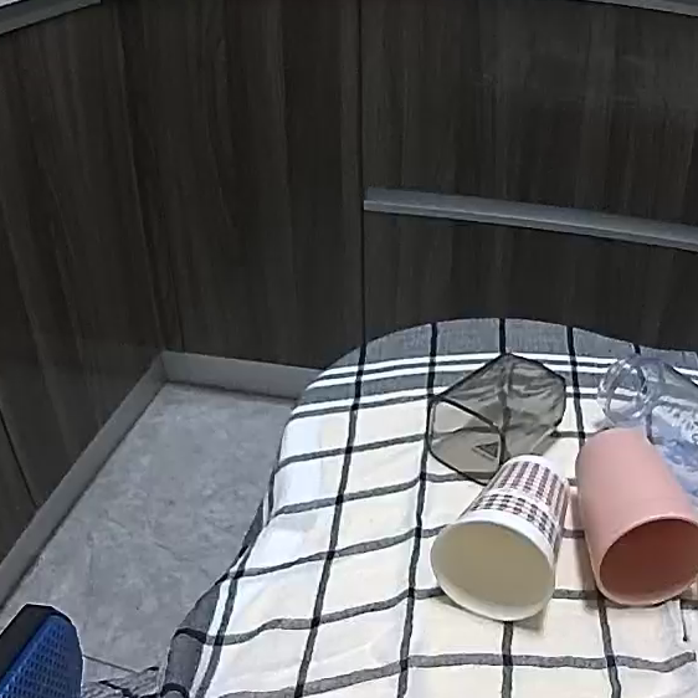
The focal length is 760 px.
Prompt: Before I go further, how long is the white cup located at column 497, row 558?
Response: Around 101 millimetres, longest side.

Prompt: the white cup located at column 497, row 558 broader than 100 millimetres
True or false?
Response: False

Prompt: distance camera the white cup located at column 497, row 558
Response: The depth is 420 millimetres.

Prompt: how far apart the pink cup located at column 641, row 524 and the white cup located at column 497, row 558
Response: It comes to 85 millimetres.

